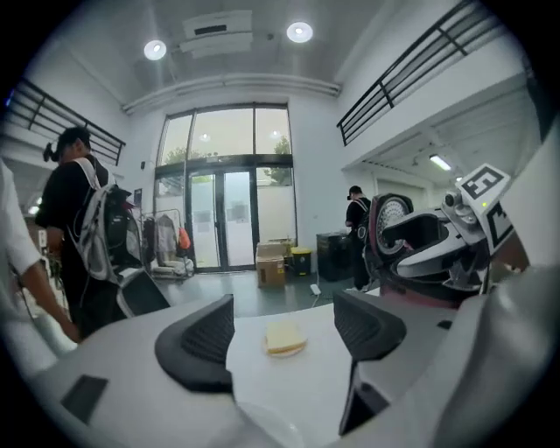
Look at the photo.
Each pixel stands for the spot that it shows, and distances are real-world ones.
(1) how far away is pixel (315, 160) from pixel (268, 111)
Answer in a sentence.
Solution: I'd say 1.93 m.
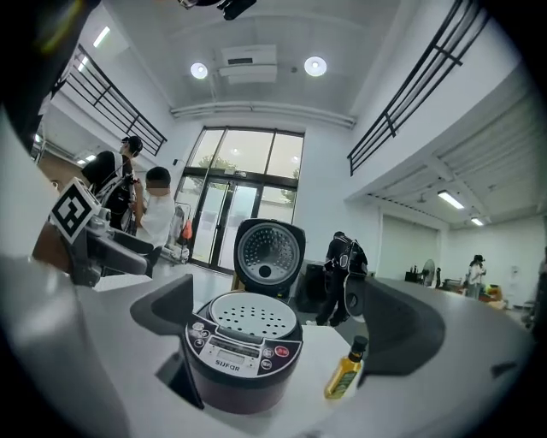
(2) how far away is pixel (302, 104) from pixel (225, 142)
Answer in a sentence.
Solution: I'd say 2.59 m.
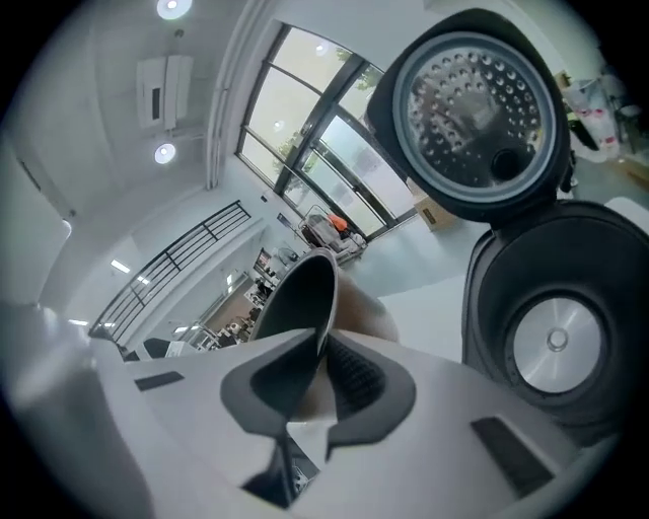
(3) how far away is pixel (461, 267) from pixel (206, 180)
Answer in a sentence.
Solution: I'd say 6.16 m.
